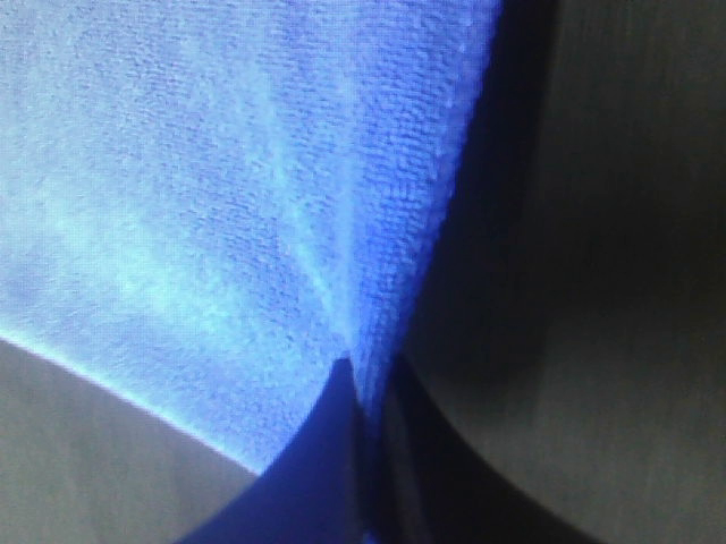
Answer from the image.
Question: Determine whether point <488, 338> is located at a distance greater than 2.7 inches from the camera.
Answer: Yes.

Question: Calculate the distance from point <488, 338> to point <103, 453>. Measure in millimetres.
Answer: 192

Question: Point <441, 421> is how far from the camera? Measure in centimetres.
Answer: 9.0

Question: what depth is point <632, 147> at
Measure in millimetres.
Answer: 101

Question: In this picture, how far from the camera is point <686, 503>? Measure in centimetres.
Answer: 12.3

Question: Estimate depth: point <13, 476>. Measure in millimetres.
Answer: 303

